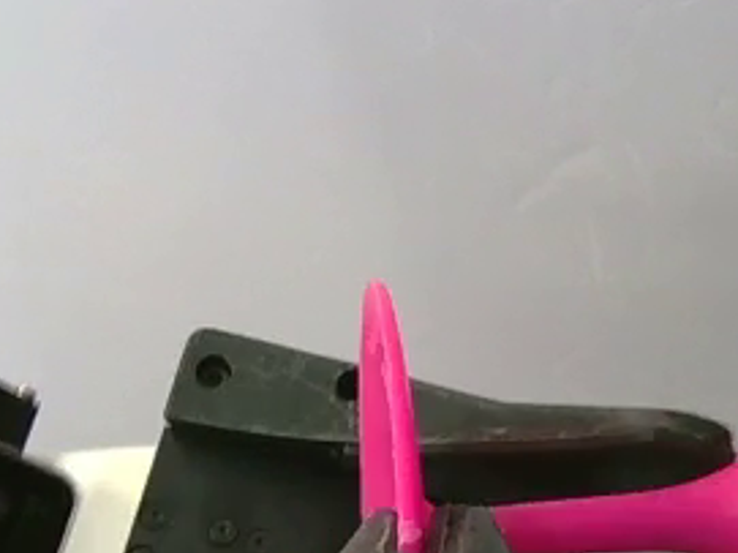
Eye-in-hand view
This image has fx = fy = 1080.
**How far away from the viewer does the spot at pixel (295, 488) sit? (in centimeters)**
22.8 cm

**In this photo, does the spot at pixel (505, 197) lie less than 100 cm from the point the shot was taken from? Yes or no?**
yes

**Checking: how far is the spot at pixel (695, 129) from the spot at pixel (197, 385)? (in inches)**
19.3 in

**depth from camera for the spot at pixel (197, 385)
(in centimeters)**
22.9 cm

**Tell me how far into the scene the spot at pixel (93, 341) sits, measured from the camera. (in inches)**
25.9 in

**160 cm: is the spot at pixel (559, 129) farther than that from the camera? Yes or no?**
no

